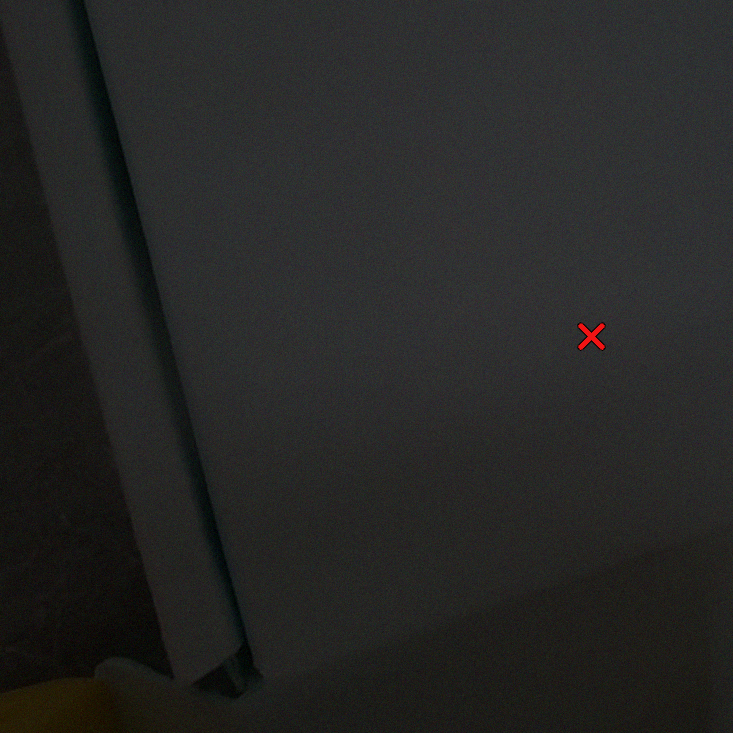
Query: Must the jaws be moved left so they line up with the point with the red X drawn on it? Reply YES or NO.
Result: NO.
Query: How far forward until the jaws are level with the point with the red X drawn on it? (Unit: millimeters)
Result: 22 mm.
